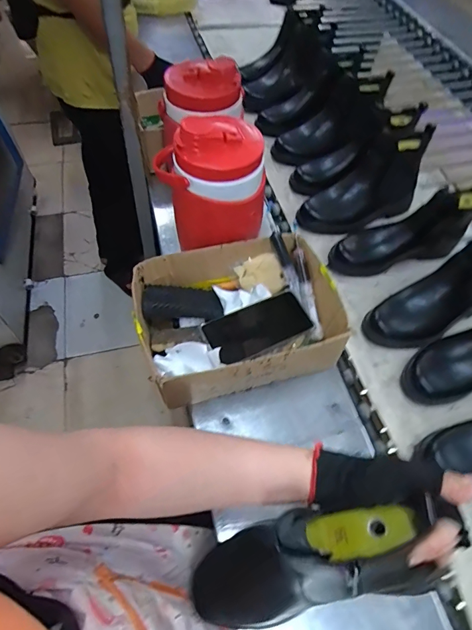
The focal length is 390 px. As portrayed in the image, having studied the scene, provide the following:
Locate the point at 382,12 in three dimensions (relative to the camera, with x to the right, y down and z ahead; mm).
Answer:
(533, -1104, 1419)

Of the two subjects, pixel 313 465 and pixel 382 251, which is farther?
pixel 382 251

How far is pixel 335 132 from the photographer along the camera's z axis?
2.886 feet

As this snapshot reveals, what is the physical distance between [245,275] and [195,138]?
0.216 m

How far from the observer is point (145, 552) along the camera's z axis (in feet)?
1.449

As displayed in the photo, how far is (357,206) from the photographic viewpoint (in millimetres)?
781

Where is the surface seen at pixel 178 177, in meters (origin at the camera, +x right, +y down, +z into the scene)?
(-0.080, -0.193, 0.545)

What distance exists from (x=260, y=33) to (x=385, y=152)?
0.799 m

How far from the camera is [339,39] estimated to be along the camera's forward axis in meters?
1.259

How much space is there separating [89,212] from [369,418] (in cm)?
155.5

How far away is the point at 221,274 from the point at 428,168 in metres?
0.744

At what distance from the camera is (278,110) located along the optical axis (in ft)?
3.090

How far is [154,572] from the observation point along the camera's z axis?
0.446m

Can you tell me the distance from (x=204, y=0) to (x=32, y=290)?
49.38 inches

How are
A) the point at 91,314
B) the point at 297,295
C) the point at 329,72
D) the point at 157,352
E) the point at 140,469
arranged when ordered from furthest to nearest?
the point at 91,314, the point at 329,72, the point at 297,295, the point at 157,352, the point at 140,469

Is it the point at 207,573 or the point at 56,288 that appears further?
the point at 56,288

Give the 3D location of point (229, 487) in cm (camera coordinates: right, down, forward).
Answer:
(-0.6, 14.8, 33.4)

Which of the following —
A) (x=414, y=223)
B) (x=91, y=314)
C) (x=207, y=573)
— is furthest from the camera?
(x=91, y=314)

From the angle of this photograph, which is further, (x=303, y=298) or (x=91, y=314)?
(x=91, y=314)

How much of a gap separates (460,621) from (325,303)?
1.380ft

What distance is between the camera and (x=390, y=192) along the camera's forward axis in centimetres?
78.6

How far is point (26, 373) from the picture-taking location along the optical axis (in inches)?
52.41

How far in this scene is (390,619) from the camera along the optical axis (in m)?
0.433
